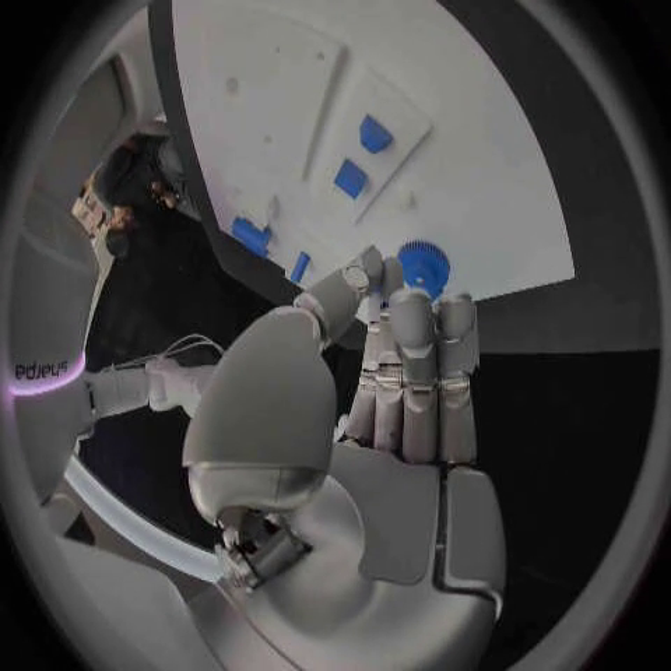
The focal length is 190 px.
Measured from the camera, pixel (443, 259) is 16.9 cm away.
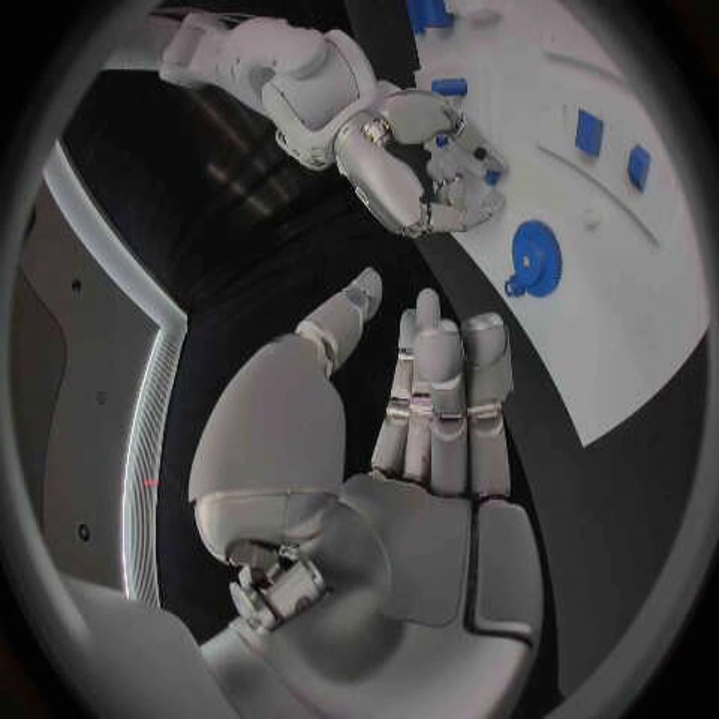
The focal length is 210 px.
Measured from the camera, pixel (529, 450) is 25.6 cm away.
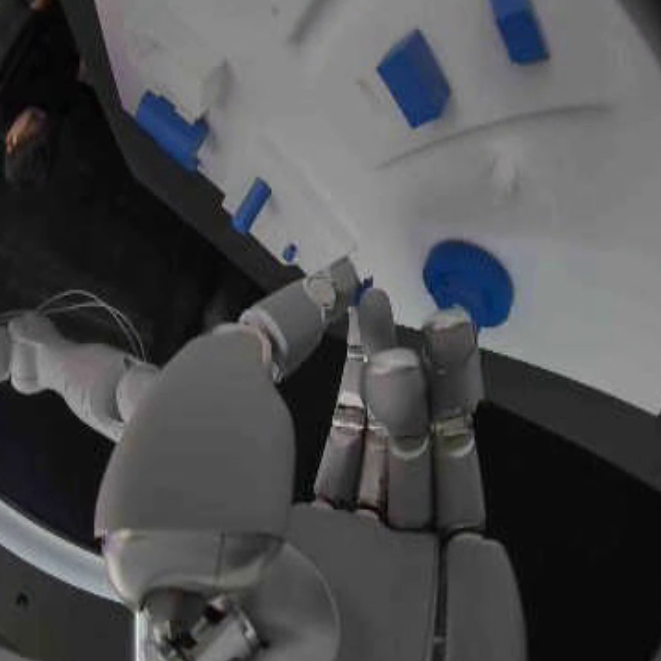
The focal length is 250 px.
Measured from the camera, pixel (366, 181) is 14.6 cm away.
